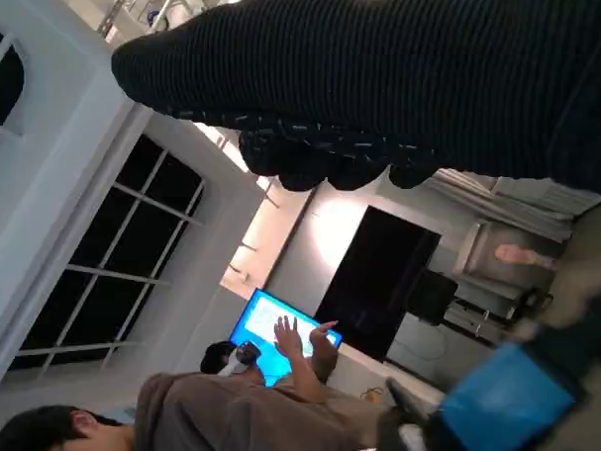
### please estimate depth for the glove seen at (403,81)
63 millimeters

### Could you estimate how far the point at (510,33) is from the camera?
56 millimeters

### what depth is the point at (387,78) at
63 millimeters

